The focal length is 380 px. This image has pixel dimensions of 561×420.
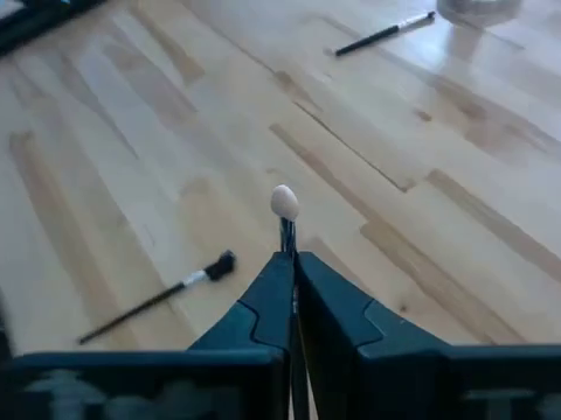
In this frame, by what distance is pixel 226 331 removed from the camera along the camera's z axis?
6.3 cm

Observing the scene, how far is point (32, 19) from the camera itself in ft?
1.858

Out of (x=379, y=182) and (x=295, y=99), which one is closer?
(x=379, y=182)

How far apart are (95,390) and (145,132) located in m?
0.443

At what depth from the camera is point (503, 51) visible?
43.1 centimetres

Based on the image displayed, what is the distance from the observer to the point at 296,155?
395 mm

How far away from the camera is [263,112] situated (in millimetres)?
431

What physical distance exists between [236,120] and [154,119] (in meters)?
0.102

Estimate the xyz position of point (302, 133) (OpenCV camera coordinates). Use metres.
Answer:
(0.022, -0.082, 0.408)

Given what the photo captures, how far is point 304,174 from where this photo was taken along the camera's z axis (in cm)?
38.2

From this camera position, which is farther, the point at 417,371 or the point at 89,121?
the point at 89,121

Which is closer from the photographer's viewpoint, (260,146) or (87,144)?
(260,146)

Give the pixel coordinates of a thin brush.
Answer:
[284,209]

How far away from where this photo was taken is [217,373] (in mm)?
34

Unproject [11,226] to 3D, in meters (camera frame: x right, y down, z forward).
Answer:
(-0.291, 0.018, 0.395)

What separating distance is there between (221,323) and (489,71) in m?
0.458

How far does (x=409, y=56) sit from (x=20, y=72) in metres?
0.537

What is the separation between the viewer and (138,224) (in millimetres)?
376
